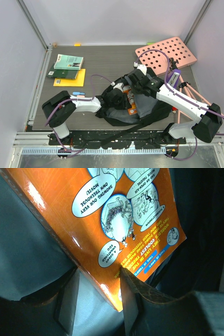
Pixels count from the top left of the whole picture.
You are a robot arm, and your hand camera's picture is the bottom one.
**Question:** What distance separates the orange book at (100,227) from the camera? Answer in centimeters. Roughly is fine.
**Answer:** Approx. 12 cm

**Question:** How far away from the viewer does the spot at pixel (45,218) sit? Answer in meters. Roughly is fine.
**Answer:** Approx. 0.10 m

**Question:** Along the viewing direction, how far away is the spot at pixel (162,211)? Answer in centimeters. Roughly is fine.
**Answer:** Approx. 16 cm

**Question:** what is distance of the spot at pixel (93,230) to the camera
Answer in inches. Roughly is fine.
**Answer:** Approx. 5 in

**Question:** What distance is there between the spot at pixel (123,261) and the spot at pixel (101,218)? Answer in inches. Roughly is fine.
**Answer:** Approx. 2 in

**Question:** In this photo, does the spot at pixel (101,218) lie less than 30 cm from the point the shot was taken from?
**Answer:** Yes

